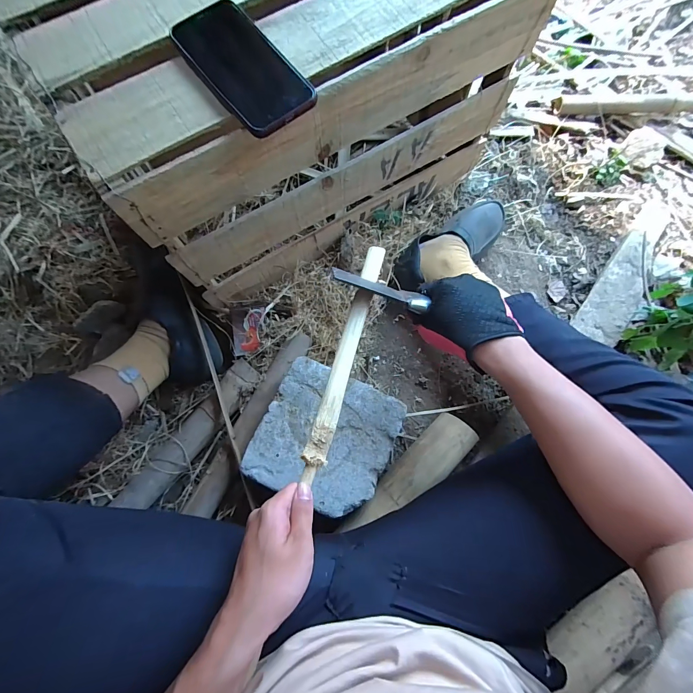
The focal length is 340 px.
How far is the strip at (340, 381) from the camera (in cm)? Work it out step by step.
Opposite edges: (380, 247), (305, 484)
True size ≈ 28.3 cm
Size in the image = √((380 − 305)² + (484 − 247)²) = 249 px
Depth = focal length × true size / size in the image = 340 × 28.3 / 249 = 38.6 cm
